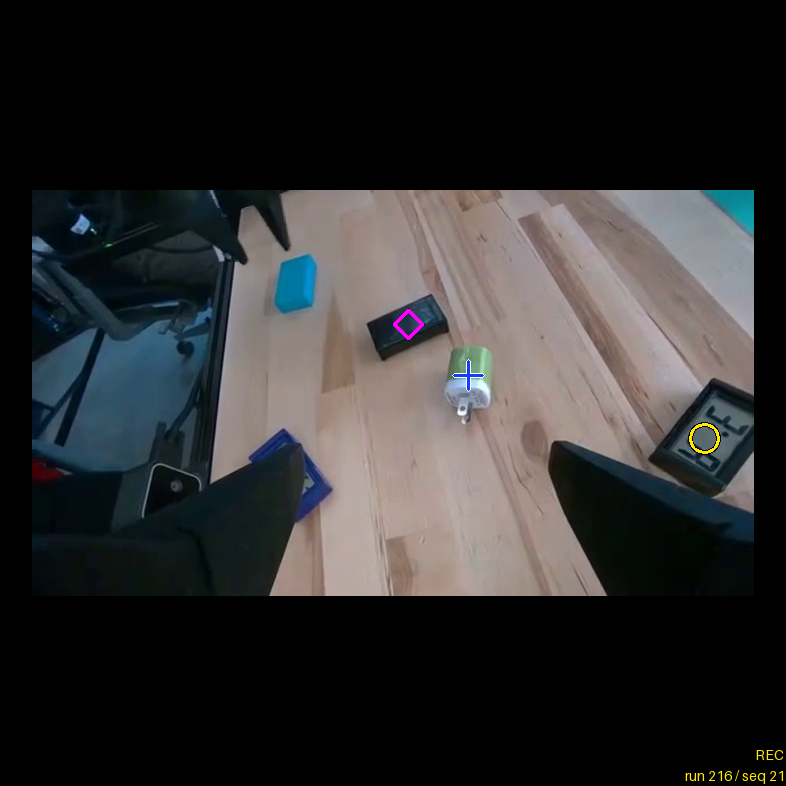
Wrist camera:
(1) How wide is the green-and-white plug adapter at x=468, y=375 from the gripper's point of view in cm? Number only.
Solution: 3.1
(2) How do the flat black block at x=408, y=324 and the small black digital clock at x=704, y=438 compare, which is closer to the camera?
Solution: small black digital clock
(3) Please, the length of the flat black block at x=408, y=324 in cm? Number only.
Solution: 6.1
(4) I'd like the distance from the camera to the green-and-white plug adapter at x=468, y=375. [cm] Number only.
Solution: 24.6
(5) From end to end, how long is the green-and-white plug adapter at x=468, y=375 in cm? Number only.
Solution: 5.3
